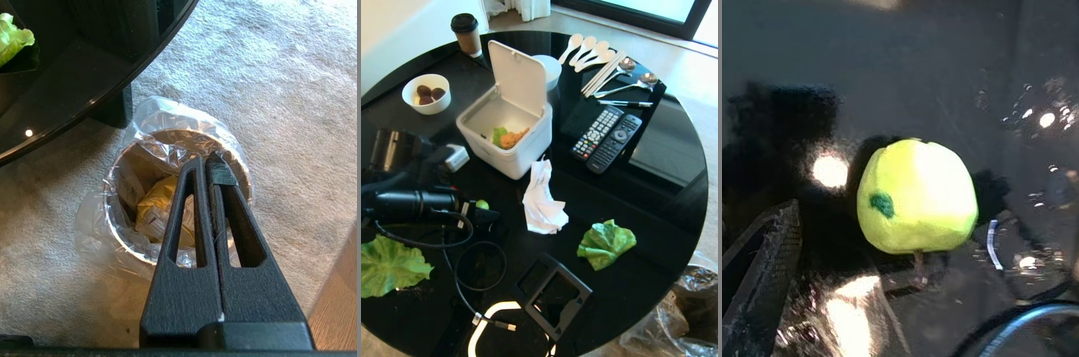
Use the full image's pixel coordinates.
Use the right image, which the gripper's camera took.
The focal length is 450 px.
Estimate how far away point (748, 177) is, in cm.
13.6
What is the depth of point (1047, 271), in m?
0.174
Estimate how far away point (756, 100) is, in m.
0.132
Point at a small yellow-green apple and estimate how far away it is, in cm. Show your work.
Pixel: (917, 196)
Edge pixels: (877, 248), (955, 153)
Size in the image = √((955 - 877)² + (248 - 153)²) = 123 px
Physical size ≈ 3.5 cm
Depth = focal length · physical size / size in the image = 450 · 3.5 / 123 = 12.8 cm
